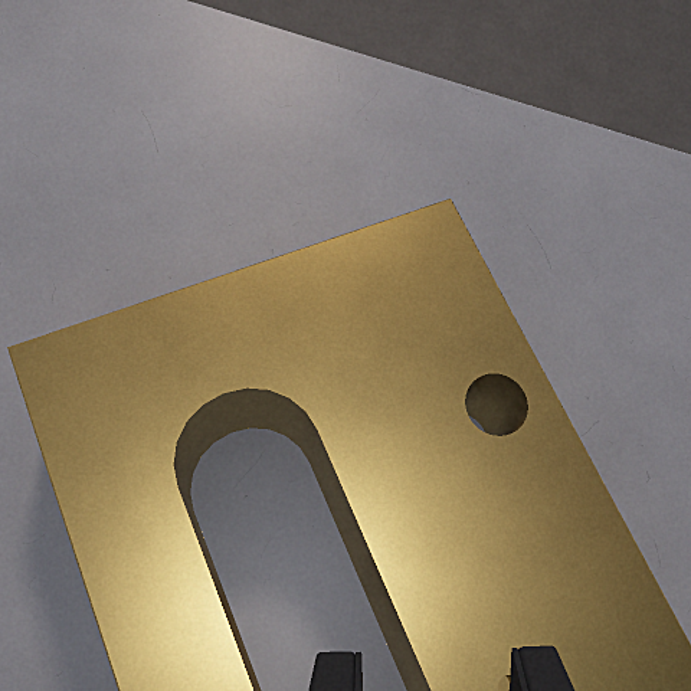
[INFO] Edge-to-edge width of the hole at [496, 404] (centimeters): 2
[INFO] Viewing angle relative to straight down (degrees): 21
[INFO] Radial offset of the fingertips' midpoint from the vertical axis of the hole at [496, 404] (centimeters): 8
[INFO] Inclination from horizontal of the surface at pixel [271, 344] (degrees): 0
